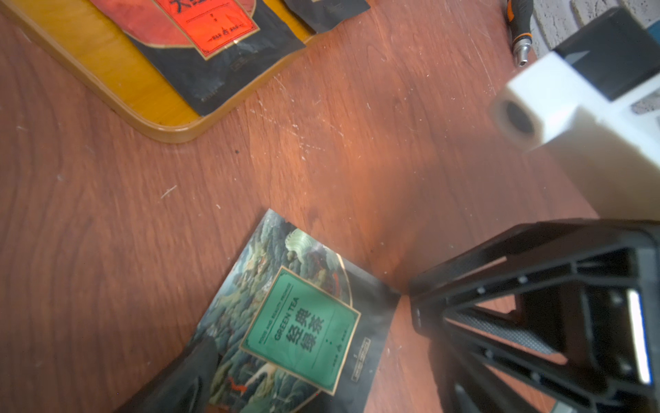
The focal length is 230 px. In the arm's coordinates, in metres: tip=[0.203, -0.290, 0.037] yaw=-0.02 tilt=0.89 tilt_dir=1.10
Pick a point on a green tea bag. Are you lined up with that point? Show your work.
Green tea bag: at (300, 321)
Where the gripper would land if lowered vertically: (300, 333)
Offset right in the image ≈ -0.001 m
Offset up in the image ≈ 0.005 m
Image right, in the arm's axes = (cos(yaw), sin(yaw)) = (cos(-0.02), sin(-0.02)) = (1.000, -0.020)
Image up, in the arm's axes = (-sin(yaw), cos(yaw)) = (0.020, 1.000)
Move = offset right * image right + offset up * image up = -0.001 * (1.000, -0.020) + 0.005 * (0.020, 1.000) = (-0.001, 0.005) m
New position = tip + move = (0.203, -0.290) + (-0.001, 0.005) = (0.202, -0.285) m
Length of the move = sqrt((-0.001)^2 + 0.005^2) = 0.005 m
Lined up (within 0.02 m)? 0.005 < 0.02, so yes
